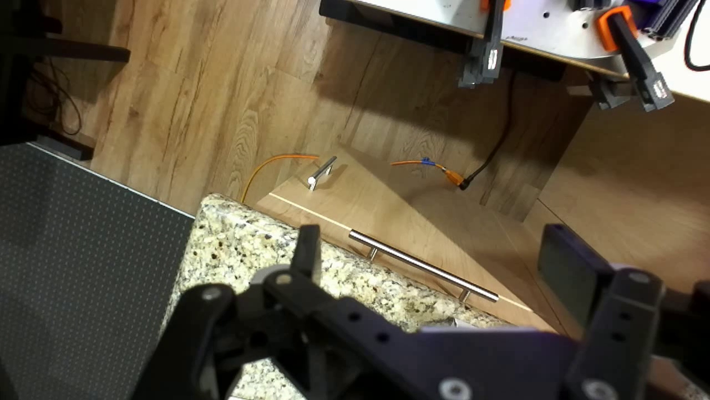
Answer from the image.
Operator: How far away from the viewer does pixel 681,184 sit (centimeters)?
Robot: about 62.4 cm
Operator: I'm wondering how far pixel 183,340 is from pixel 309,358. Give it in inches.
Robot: about 1.2 in
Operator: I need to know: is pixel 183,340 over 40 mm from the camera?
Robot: yes
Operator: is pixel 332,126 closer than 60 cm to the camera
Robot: no
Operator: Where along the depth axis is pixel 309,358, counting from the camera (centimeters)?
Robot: about 9.9 cm
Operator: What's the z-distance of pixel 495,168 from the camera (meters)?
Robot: about 1.196 m
